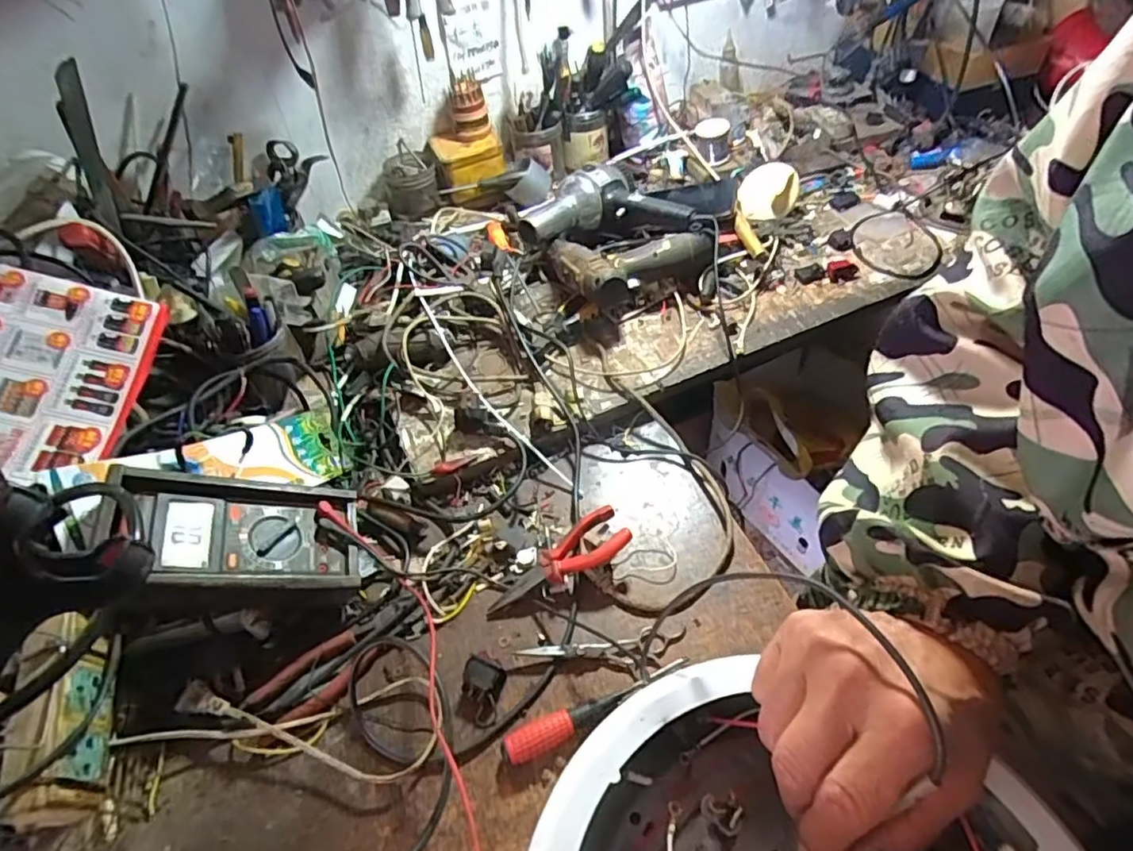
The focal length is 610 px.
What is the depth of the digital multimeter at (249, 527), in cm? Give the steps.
Opposite edges: (106, 479), (356, 508)
Real size across the line of sight ≈ 21.6 cm
Apparent size = √((356 - 106)² + (508 - 479)²) = 252 px
Depth = focal length · real size / apparent size = 610 · 21.6 / 252 = 52.3 cm
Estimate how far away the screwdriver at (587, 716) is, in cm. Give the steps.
Opposite edges: (502, 756), (687, 663)
Real size across the line of sight ≈ 16.5 cm
Apparent size = √((687 - 502)² + (756 - 663)²) = 207 px
Depth = focal length · real size / apparent size = 610 · 16.5 / 207 = 48.6 cm
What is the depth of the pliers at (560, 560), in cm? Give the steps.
Opposite edges: (489, 614), (612, 506)
Real size across the line of sight ≈ 15.1 cm
Apparent size = √((612 - 489)² + (614 - 506)²) = 164 px
Depth = focal length · real size / apparent size = 610 · 15.1 / 164 = 56.2 cm
